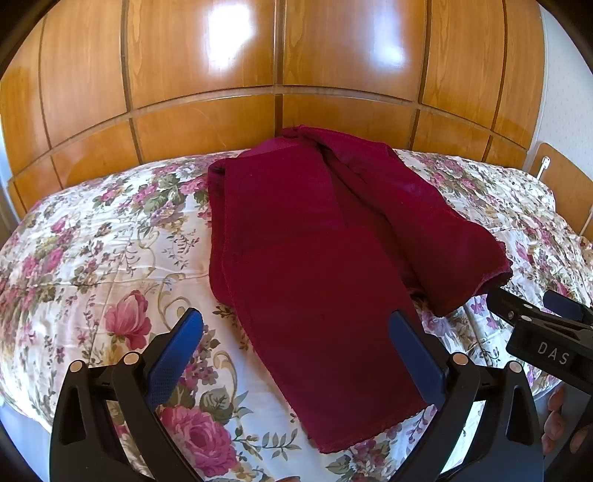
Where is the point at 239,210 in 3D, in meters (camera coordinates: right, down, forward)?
(-0.062, -0.040, 0.244)

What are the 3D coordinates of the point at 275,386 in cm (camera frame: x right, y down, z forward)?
(-1.5, 10.0, 14.2)

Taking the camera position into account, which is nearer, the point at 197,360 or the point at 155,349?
the point at 155,349

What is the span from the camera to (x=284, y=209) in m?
0.254

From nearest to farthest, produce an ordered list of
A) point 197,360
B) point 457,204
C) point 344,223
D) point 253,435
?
point 253,435 → point 197,360 → point 344,223 → point 457,204

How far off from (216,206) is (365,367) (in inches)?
10.12

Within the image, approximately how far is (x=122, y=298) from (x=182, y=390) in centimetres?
12.5

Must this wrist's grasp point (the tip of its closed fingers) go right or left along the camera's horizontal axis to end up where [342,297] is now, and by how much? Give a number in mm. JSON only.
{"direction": "right", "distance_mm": 32}

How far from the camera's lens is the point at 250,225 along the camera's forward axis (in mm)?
229

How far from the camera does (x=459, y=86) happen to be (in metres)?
0.423

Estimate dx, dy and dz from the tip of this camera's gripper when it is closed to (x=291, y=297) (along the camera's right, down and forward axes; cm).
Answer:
(-0.3, -0.1, 2.4)

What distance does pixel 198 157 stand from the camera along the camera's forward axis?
1.444ft

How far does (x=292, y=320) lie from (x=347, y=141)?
327 mm

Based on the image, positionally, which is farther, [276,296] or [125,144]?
[125,144]

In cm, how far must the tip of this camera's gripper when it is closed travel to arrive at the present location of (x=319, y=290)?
3.0

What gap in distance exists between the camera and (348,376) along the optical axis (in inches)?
4.74

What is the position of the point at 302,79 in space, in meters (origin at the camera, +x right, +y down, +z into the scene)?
(0.016, -0.393, 0.431)

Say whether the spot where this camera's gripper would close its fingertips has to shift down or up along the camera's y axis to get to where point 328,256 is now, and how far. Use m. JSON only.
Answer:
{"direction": "up", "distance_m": 0.028}

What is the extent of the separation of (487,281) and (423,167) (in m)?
0.394

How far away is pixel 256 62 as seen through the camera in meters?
0.389

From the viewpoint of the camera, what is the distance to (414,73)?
0.416 meters

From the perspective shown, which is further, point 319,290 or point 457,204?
point 457,204

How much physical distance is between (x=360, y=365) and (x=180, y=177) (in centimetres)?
40.3

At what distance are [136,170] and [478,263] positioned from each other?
61.8 cm

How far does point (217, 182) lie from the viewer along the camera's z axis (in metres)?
0.322

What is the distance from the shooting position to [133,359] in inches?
2.38

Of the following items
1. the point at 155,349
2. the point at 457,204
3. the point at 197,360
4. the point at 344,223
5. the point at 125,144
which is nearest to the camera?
the point at 155,349
